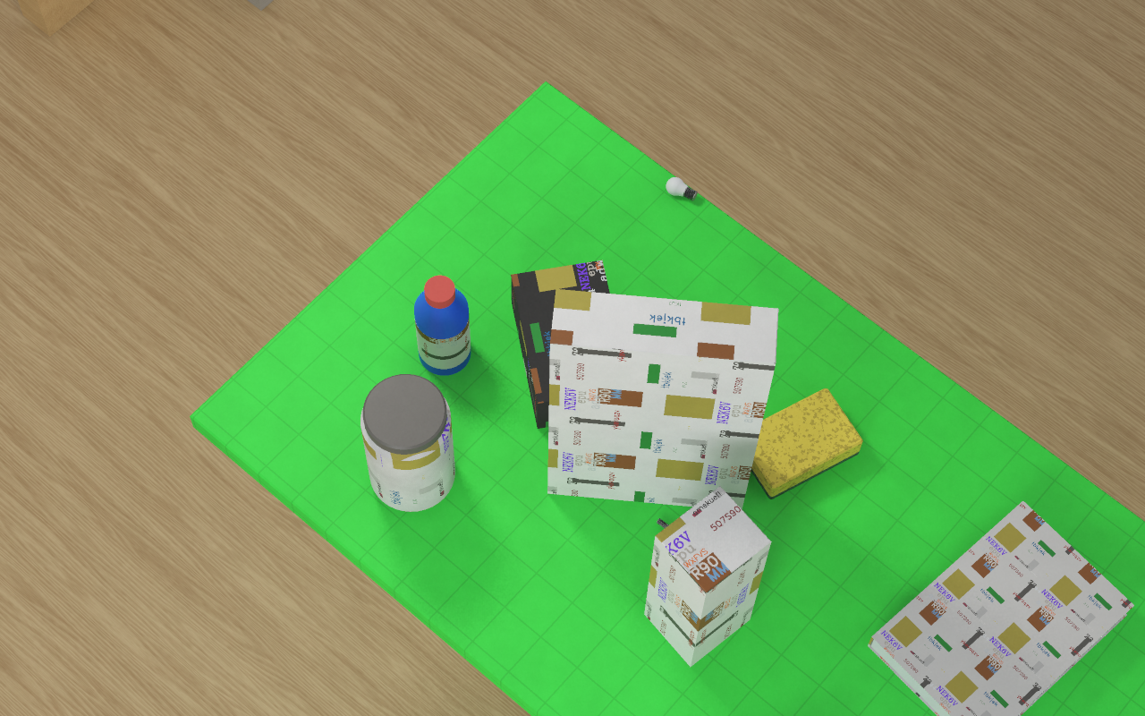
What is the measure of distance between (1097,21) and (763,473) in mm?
1524

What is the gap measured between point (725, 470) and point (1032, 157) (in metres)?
1.37

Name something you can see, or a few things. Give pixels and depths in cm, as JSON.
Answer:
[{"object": "sponge", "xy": [803, 443], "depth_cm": 206.4}, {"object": "book", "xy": [1001, 622], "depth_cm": 198.6}]

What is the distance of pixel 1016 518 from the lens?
6.675ft

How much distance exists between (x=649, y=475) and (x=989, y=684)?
1.234ft

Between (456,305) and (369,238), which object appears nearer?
(456,305)

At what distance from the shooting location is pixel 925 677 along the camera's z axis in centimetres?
195.9

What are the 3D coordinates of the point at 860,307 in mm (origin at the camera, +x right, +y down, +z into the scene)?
(422, -74, 3035)

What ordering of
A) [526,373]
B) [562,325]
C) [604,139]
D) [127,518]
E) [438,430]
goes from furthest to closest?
[127,518]
[604,139]
[526,373]
[438,430]
[562,325]

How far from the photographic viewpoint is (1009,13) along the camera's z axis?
3.28 meters

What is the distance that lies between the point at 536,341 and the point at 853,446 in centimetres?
33.3

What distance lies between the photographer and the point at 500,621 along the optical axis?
200.6cm

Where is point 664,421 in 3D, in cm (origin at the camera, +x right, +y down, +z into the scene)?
(8.4, 5.8, 189.4)

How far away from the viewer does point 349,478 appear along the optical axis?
81.57 inches

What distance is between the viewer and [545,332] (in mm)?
2081

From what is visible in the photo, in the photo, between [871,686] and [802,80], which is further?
[802,80]

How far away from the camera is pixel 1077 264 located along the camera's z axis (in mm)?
3074

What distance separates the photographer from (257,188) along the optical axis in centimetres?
310.9
